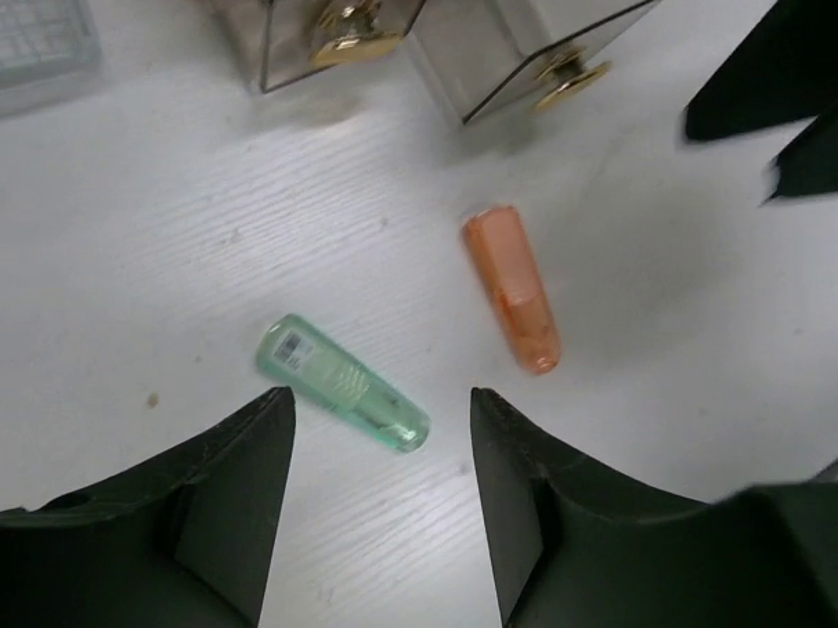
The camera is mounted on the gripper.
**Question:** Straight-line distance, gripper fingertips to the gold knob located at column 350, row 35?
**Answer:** 5.8 in

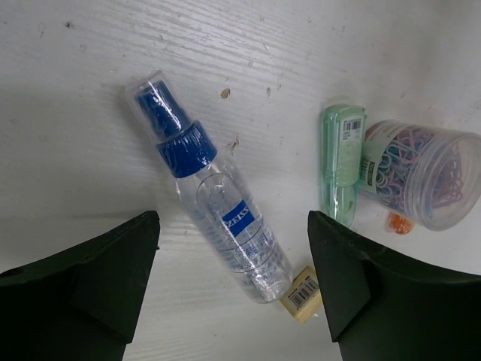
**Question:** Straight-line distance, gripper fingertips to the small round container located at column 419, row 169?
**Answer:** 4.2 in

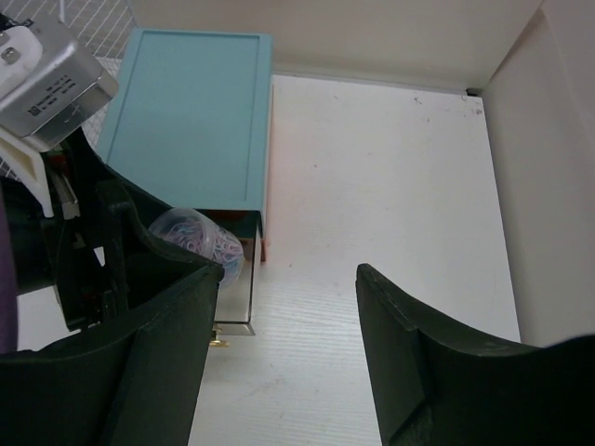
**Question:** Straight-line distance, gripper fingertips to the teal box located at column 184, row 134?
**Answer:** 10.2 in

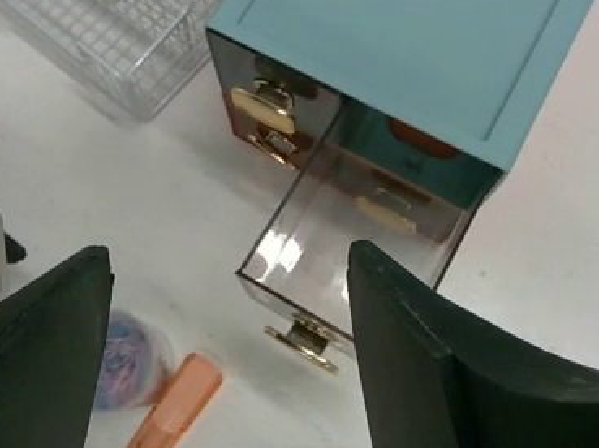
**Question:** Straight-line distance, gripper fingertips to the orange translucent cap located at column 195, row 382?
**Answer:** 10.5 in

